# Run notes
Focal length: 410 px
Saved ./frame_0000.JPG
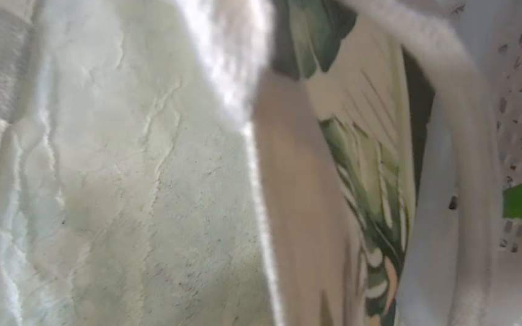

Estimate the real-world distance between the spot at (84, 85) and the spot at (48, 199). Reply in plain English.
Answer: Straight line: 5.1 cm.
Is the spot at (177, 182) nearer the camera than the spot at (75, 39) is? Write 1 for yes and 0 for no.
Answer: 0
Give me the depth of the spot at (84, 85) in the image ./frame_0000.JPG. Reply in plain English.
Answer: Somewhere near 20.5 cm.
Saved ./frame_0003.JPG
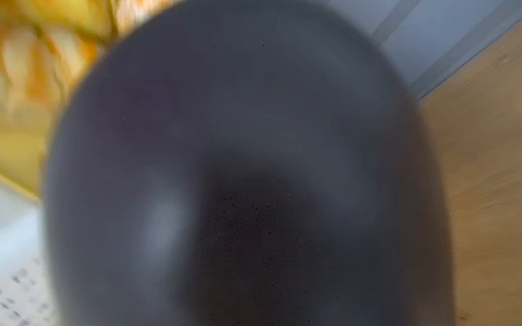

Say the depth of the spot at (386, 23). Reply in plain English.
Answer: 35.0 cm, roughly.
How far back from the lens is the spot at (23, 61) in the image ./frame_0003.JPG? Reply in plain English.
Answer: Looks like 28.6 cm.
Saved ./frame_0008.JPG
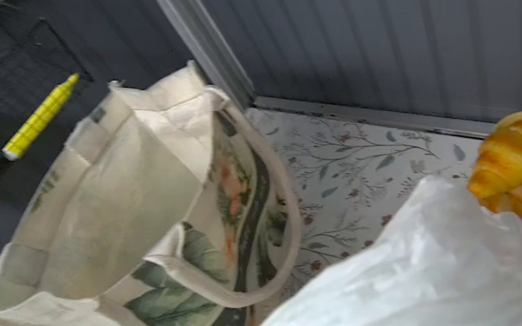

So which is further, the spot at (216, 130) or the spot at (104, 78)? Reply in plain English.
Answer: It would be the spot at (104, 78).
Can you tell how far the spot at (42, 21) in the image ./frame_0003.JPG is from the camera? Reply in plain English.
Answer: It's 31.5 cm away.
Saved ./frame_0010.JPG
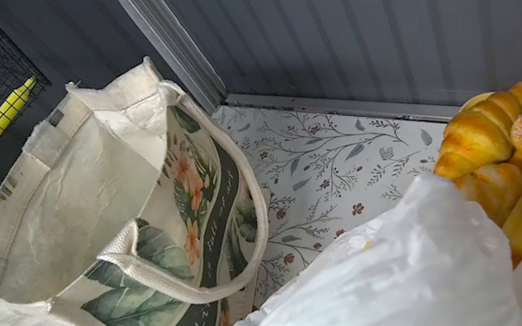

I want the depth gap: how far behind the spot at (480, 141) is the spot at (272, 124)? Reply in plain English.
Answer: Depth difference is 29.6 cm.
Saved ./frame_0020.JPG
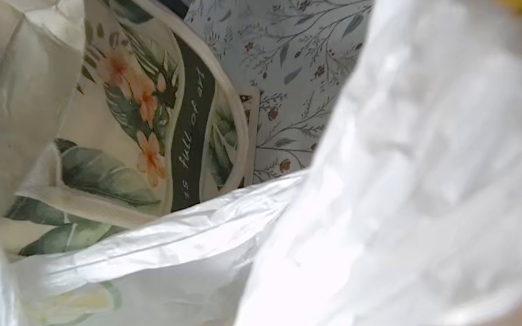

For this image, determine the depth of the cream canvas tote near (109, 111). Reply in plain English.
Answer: 29.8 cm from the camera.
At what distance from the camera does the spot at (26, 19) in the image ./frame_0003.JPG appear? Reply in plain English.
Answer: It's roughly 31.3 cm from the lens.
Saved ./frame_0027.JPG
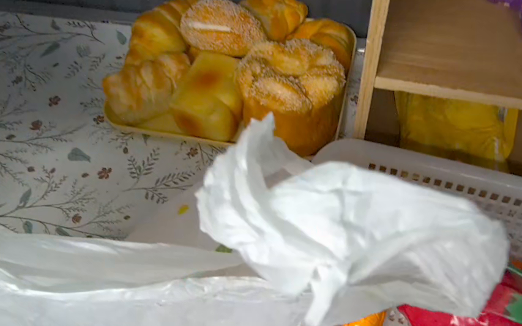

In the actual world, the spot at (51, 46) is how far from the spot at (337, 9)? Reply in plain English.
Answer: Somewhere around 41.5 cm.
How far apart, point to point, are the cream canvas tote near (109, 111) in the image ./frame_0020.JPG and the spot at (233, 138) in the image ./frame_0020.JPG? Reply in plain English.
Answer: It comes to 15.4 cm.
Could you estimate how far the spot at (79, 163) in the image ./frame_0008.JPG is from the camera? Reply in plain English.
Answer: It's 49.0 cm away.
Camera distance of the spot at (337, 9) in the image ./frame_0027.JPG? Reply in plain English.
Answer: Roughly 60.9 cm from the viewpoint.
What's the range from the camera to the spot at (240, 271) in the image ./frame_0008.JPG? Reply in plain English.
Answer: 39.3 cm or so.
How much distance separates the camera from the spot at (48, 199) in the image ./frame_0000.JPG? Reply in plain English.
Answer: It's 20.1 cm away.
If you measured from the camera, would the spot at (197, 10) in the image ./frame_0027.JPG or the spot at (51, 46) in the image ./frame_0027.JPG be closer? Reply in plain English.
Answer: The spot at (197, 10) in the image ./frame_0027.JPG is closer.
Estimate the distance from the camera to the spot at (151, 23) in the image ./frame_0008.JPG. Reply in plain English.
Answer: Its depth is about 76.0 cm.
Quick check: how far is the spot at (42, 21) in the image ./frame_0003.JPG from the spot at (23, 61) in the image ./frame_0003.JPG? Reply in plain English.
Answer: It's about 4.3 cm.
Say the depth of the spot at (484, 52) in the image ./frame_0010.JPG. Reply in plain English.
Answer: Somewhere near 47.5 cm.
